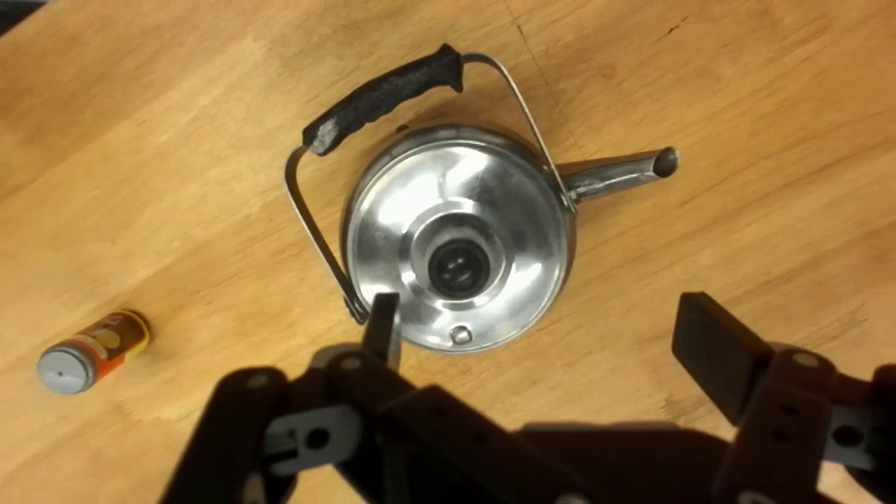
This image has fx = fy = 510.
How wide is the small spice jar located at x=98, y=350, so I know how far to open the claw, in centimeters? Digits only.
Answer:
2.7
